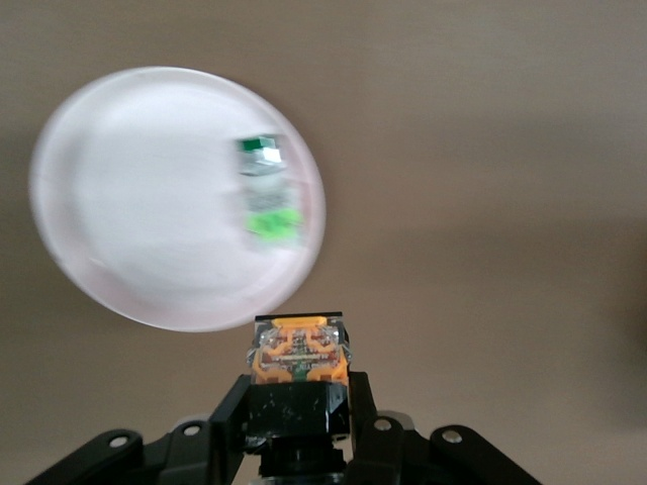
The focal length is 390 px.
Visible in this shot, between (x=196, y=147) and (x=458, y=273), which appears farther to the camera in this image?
(x=458, y=273)

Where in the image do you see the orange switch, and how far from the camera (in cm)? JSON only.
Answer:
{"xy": [300, 350], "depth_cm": 15.1}

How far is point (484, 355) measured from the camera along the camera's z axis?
0.36m

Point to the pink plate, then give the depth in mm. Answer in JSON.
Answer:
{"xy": [132, 202], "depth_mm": 271}

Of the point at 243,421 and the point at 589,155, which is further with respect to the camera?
the point at 589,155

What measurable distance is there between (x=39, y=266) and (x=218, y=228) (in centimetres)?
13.3

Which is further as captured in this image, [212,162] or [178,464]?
[212,162]

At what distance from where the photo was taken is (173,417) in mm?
346

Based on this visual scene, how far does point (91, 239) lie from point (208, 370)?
14.0cm

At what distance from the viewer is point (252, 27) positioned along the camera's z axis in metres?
0.24

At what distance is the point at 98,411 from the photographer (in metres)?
0.33

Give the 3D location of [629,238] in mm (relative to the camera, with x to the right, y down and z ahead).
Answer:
(263, -7, 337)

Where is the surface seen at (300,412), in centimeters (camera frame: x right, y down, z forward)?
(-0.9, 5.7, 13.5)

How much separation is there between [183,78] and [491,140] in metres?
0.22

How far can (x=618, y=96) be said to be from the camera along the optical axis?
289mm

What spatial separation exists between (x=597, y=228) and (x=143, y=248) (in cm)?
36.7

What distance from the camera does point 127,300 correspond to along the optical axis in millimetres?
291

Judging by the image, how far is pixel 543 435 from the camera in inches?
16.30

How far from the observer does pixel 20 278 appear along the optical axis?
0.931ft
